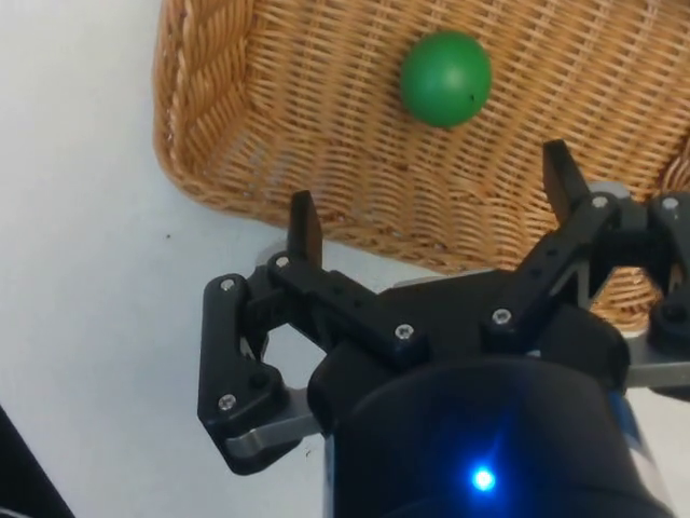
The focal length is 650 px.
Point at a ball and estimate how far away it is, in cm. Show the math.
Position in the image: (445, 80)
Edge pixels: (445, 30), (445, 126)
Apparent span = 126 − 30 = 96 px
Actual span ≈ 4.3 cm
Depth = focal length × actual span / apparent span = 650 × 4.3 / 96 = 29.1 cm
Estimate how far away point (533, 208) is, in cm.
37.4
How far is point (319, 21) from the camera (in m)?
0.318
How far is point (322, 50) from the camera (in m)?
0.328
